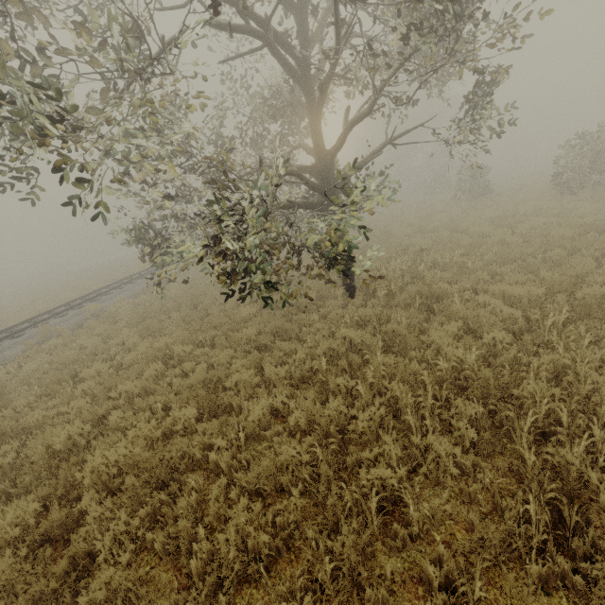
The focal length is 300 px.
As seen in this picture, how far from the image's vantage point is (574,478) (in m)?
3.43

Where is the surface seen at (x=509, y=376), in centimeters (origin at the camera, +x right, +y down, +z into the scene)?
(314, 112, 458)

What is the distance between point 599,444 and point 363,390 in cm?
289

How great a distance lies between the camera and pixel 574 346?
4.91 meters

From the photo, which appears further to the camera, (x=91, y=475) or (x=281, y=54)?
(x=281, y=54)

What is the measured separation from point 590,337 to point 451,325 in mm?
2271

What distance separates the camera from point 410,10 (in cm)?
545

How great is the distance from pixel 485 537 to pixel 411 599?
92 centimetres

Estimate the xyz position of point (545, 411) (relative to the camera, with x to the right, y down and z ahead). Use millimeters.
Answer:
(3319, 1489, 4125)

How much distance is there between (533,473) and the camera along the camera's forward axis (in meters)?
3.27

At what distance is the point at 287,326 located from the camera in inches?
329

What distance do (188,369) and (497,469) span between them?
21.7ft

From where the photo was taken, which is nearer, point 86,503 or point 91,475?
point 86,503

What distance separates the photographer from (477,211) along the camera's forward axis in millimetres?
17953

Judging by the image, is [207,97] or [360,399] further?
[360,399]

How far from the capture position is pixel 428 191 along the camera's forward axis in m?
34.1

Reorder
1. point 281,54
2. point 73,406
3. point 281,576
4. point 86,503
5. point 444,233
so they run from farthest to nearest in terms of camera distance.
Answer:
1. point 444,233
2. point 281,54
3. point 73,406
4. point 86,503
5. point 281,576

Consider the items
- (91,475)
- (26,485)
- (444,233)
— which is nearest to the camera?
(91,475)

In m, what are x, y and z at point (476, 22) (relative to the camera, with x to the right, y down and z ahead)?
(3.30, -5.30, 5.72)

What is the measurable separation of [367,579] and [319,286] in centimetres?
892

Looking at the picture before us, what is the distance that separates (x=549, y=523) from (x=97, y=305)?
17581 mm

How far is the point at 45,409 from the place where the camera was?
24.7ft

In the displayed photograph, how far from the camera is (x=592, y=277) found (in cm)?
730
